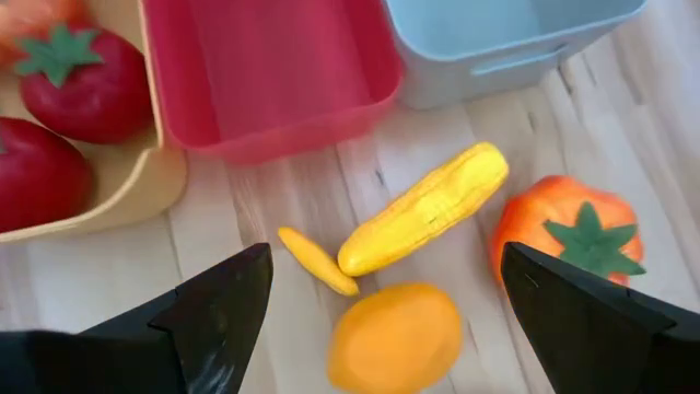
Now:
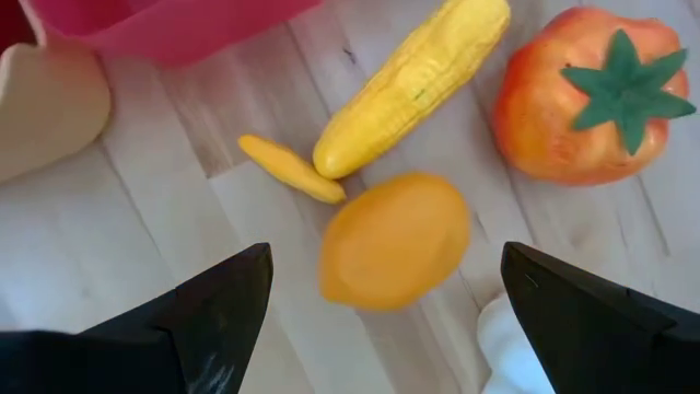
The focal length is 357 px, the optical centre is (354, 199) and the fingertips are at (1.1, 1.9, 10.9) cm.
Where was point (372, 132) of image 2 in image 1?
[390, 244]
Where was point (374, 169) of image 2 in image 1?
[387, 272]
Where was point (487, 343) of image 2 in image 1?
out of view
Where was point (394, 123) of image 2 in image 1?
[409, 239]
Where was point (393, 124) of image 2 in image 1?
[408, 240]
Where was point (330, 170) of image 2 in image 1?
[351, 269]
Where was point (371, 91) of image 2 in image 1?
[394, 211]
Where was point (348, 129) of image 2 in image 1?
[370, 238]
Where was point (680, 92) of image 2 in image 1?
[635, 255]
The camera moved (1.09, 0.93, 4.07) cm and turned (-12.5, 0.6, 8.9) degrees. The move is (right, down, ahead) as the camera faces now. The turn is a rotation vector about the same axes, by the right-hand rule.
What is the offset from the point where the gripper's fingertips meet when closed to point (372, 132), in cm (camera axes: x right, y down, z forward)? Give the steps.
In image 1: (390, 244)
Lens distortion: small
Corrected for the turn = (390, 244) rotated by (12.5, -0.6, -8.9) degrees = (387, 160)
Shift in y = 160 - 132 = 28 px
Pixels from centre = 160 - 199 = -39 px
Depth = (focal length · move down - pixels from centre · move ahead) / shift = (357 · 0.93 - (-39) · 4.07) / 28 = (332.01 - (-158.73)) / 28 = 490.74 / 28 = 17.5 cm
Right of the camera = (x - centre x) · depth / focal length = (372 - 354) · 17.5 / 357 = 0.9 cm
Down from the camera = (y - centre y) · depth / focal length = (132 - 199) · 17.5 / 357 = -3.3 cm
From the fingertips = (right, down, depth) - fingertips = (0.9, -3.3, 17.5) - (1.1, 1.9, 10.9) = (-0.2, -5.2, 6.6) cm
If I closed now, would that point be between the fingertips? no
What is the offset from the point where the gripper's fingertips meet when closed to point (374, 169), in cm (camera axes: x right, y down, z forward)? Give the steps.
In image 1: (387, 272)
Lens distortion: small
Corrected for the turn = (387, 272) rotated by (12.5, -0.6, -8.9) degrees = (387, 188)
Shift in y = 188 - 169 = 19 px
Pixels from centre = 188 - 199 = -11 px
Depth = (focal length · move down - pixels from centre · move ahead) / shift = (357 · 0.93 - (-11) · 4.07) / 19 = (332.01 - (-44.77)) / 19 = 376.78 / 19 = 19.8 cm
Right of the camera = (x - centre x) · depth / focal length = (374 - 354) · 19.8 / 357 = 1.1 cm
Down from the camera = (y - centre y) · depth / focal length = (169 - 199) · 19.8 / 357 = -1.7 cm
From the fingertips = (right, down, depth) - fingertips = (1.1, -1.7, 19.8) - (1.1, 1.9, 10.9) = (0.0, -3.6, 8.9) cm
If I closed now, would that point be between the fingertips? no
